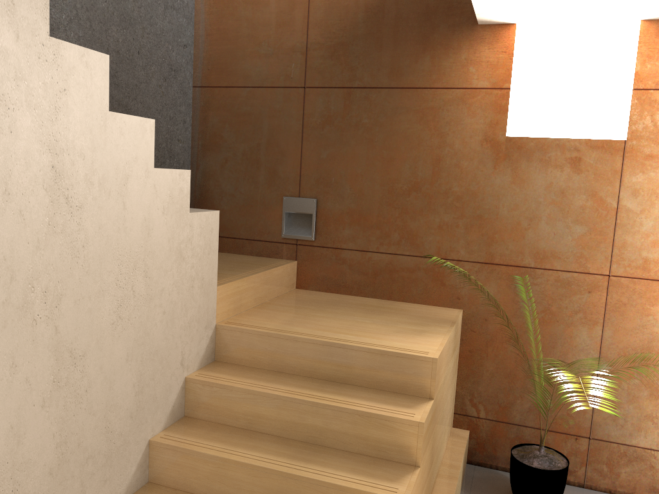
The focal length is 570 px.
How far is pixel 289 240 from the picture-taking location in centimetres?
364

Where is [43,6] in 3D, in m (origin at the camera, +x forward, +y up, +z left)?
(1.61, 0.68, 0.81)

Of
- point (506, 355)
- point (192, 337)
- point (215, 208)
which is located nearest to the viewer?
point (192, 337)

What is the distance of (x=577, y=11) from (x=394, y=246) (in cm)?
155

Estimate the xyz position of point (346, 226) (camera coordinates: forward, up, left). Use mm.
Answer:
(3500, 124, -105)

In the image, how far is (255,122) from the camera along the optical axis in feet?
11.9

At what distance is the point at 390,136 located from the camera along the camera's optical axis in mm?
3357

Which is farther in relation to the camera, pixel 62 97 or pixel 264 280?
pixel 264 280

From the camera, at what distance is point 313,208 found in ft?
11.6

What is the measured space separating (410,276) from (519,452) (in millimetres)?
1112

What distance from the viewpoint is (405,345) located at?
253 centimetres

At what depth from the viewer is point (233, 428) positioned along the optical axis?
2.43 metres

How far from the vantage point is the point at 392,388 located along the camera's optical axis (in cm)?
246

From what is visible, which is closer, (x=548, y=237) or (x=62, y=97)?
(x=62, y=97)

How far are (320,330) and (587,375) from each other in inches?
61.1

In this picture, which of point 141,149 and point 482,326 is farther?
point 482,326

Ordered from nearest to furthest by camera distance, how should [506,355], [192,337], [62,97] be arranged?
[62,97] → [192,337] → [506,355]

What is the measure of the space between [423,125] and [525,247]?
0.90 metres

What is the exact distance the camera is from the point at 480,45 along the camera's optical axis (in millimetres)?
3146

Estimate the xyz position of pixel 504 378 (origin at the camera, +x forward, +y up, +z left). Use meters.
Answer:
(3.28, -0.76, -1.01)

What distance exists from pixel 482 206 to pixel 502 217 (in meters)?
0.13

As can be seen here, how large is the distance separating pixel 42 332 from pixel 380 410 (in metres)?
1.26

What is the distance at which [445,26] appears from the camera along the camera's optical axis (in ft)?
10.5
